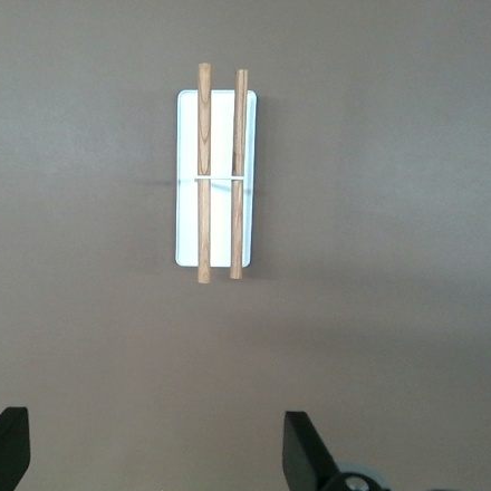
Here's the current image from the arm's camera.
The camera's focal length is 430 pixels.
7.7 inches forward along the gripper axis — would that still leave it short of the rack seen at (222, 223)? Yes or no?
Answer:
Yes.
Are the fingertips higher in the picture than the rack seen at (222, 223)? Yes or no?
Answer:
No.
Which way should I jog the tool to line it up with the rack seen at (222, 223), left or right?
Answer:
Right.
